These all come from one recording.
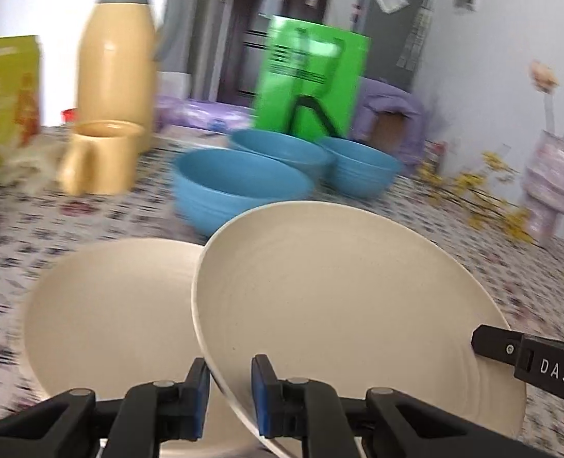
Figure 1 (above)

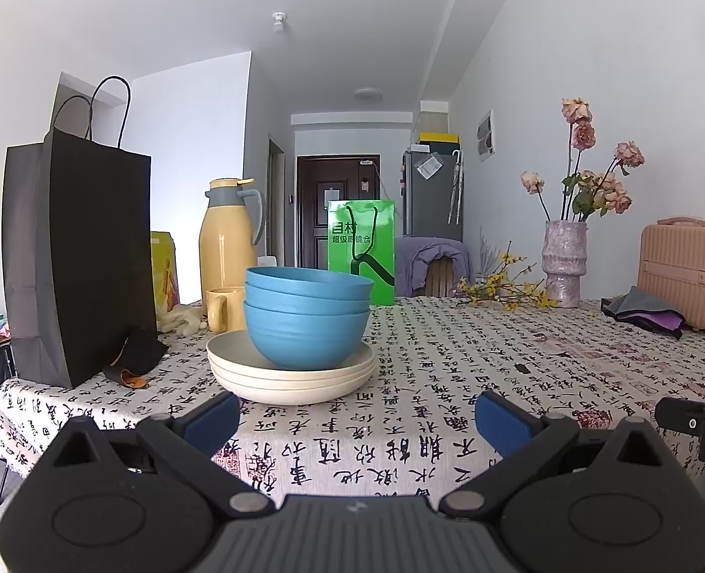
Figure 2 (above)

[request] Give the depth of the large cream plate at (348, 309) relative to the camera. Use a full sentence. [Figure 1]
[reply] In camera coordinates, the large cream plate at (348, 309) has a depth of 226 mm.
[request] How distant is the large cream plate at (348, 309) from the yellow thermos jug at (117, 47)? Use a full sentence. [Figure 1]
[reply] distance from the yellow thermos jug at (117, 47) to the large cream plate at (348, 309) is roughly 497 mm
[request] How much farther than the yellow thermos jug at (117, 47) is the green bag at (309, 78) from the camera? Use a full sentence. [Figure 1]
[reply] Taking the yellow thermos jug at (117, 47) as the reference, the green bag at (309, 78) is farther away by 174 mm.
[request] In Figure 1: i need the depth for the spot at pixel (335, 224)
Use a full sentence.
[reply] Looking through the camera, the spot at pixel (335, 224) is about 257 mm away.
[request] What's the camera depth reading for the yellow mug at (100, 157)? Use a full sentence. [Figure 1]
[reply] Relative to the camera, the yellow mug at (100, 157) sits at a depth of 417 mm.
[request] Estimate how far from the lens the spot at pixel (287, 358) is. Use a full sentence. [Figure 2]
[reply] The picture puts the spot at pixel (287, 358) at a depth of 378 mm.
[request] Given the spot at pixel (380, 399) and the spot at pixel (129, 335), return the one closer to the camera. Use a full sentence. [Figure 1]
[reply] When the spot at pixel (380, 399) and the spot at pixel (129, 335) are compared by distance to the camera, the closer is the spot at pixel (380, 399).
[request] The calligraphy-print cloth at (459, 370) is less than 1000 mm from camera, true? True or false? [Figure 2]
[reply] true
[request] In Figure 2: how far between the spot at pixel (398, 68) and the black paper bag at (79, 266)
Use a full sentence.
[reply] The estimated distance from the black paper bag at (79, 266) to the spot at pixel (398, 68) is 3736 mm.
